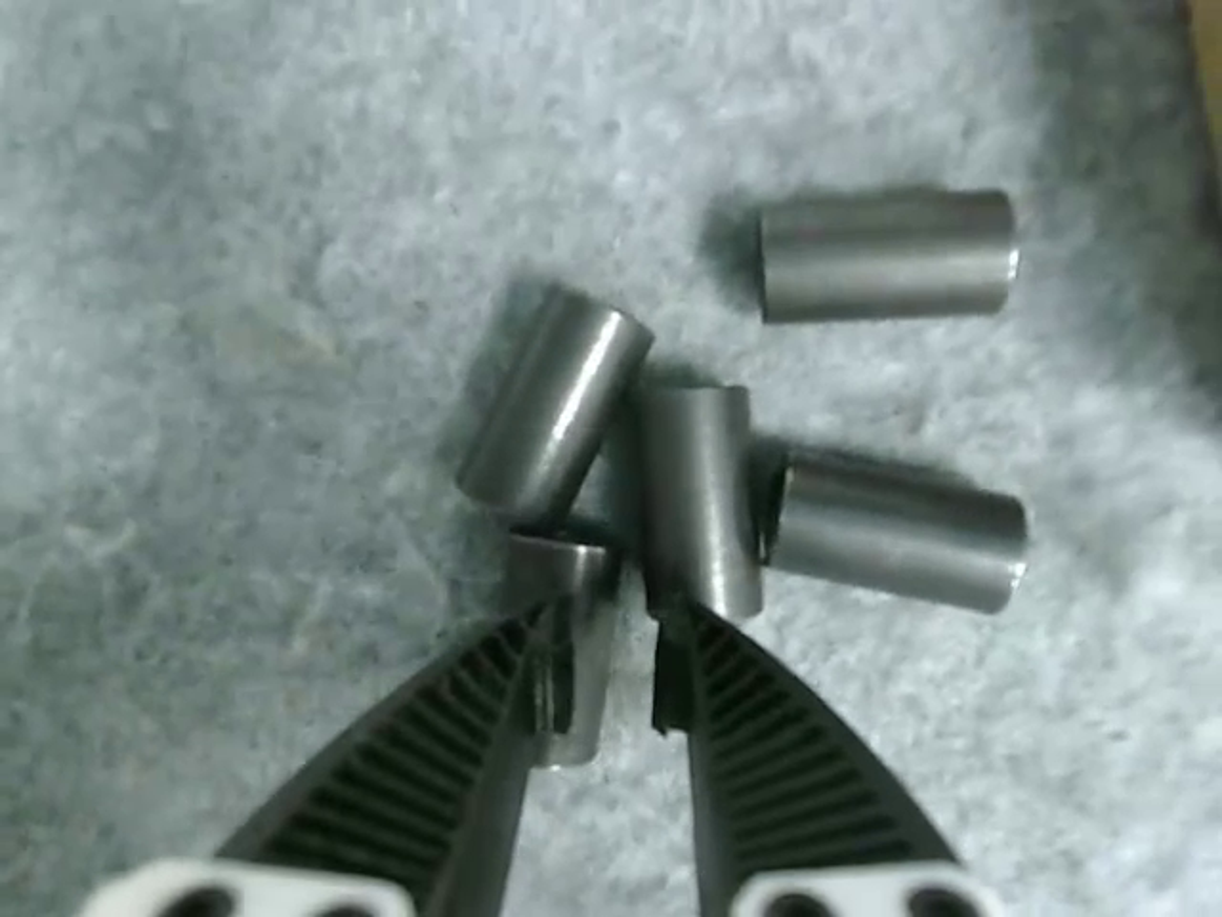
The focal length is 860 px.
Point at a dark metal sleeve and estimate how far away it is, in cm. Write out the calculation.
Pixel: (902, 253)
Opposite edges: (762, 260), (1016, 249)
Apparent size = √((1016 - 762)² + (260 - 249)²) = 254 px
Actual size ≈ 3.4 cm
Depth = focal length × actual size / apparent size = 860 × 3.4 / 254 = 11.5 cm
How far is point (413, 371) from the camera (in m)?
0.142
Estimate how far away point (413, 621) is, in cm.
14.3
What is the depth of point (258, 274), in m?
0.144
